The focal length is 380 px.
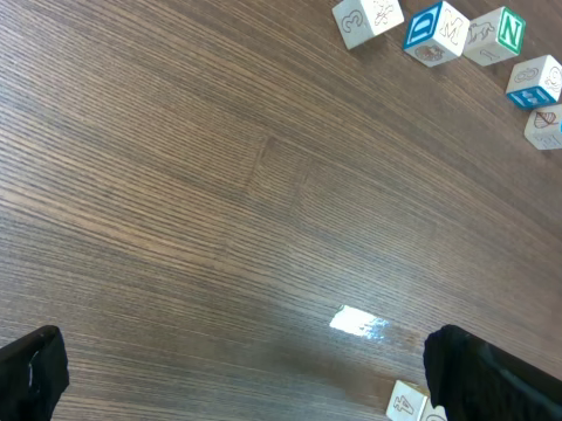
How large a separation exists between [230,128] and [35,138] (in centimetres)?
10.8

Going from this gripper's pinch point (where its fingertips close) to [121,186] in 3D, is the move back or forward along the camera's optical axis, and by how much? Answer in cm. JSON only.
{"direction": "forward", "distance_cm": 11.3}

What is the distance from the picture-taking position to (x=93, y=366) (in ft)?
0.673

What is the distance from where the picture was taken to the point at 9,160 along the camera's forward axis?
0.598 ft

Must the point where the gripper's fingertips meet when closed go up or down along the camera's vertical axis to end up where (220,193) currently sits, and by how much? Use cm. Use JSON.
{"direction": "up", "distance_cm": 4.5}

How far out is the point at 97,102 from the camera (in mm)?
201

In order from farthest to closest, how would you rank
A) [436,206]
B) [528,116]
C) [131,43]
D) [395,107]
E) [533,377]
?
[528,116] → [436,206] → [395,107] → [131,43] → [533,377]

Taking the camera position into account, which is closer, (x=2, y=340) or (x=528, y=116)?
(x=2, y=340)

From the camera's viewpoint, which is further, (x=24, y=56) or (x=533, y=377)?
(x=24, y=56)

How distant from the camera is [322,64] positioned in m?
0.267

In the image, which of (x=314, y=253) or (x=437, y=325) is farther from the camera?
(x=437, y=325)

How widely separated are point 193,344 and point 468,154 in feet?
0.905

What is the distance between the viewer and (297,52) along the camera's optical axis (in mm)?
258

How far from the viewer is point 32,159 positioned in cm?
18.7

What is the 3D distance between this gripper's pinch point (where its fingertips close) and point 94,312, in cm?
14.8

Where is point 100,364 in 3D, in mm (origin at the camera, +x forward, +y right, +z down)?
(207, -102, 87)

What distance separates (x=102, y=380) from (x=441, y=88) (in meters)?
0.327

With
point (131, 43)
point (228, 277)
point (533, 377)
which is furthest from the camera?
point (228, 277)

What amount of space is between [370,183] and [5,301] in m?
0.244

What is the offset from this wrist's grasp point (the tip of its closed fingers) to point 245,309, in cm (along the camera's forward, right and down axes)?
(15.3, -1.6, 3.1)

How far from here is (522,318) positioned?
390 millimetres

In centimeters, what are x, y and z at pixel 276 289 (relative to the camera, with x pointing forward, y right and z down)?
(25.8, -0.3, 5.3)

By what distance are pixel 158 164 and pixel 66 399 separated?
14.0 centimetres

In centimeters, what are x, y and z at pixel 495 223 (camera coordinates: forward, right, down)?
(36.2, 19.7, 1.2)

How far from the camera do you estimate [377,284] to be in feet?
0.982

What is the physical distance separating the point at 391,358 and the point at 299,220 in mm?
143

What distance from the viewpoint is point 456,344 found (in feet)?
0.289
